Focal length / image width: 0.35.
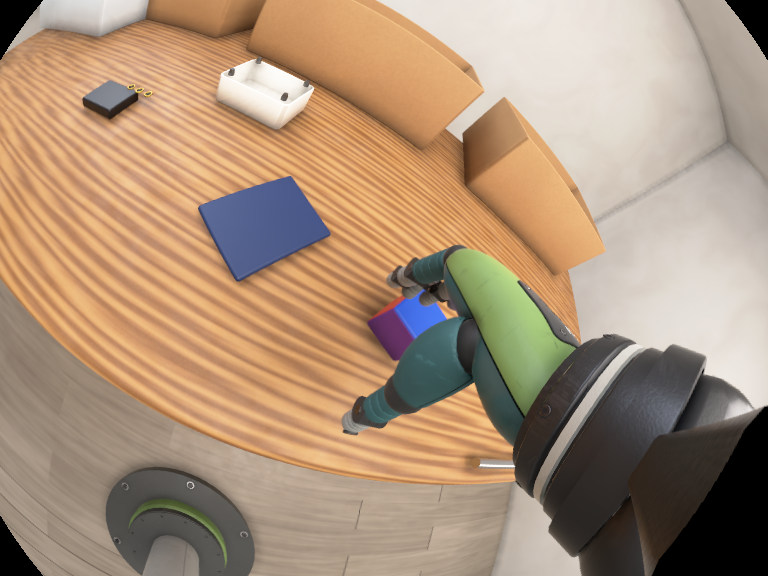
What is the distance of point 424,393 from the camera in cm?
10.5

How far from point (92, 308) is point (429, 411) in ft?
1.27

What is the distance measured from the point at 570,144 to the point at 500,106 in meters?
1.17

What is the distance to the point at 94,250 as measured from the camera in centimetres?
15.1

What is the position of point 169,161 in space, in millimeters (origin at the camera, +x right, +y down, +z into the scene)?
(-258, -152, 225)

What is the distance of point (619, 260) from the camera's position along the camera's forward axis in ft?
4.52

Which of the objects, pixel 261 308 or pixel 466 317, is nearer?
pixel 466 317

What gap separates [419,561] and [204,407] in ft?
4.66

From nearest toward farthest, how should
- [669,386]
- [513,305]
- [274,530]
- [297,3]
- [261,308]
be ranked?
[669,386] < [513,305] < [261,308] < [297,3] < [274,530]

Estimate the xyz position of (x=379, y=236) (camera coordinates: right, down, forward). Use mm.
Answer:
(-6, -71, 369)

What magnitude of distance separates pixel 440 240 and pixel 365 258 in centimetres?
16.7

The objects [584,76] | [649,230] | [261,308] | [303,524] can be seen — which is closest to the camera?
[261,308]

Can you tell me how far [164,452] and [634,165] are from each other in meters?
2.92

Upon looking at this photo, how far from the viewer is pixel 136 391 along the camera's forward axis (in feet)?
0.48

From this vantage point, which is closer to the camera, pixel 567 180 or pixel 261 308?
pixel 261 308

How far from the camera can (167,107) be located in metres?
0.24

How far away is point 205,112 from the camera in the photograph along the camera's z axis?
0.27 metres

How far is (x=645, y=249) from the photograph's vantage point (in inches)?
47.27

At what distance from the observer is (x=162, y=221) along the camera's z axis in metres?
0.21

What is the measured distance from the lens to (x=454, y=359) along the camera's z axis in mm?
94

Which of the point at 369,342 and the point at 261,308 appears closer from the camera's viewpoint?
the point at 261,308

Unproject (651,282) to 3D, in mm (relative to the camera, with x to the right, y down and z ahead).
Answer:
(1700, -35, 1104)

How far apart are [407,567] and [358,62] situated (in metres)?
1.80
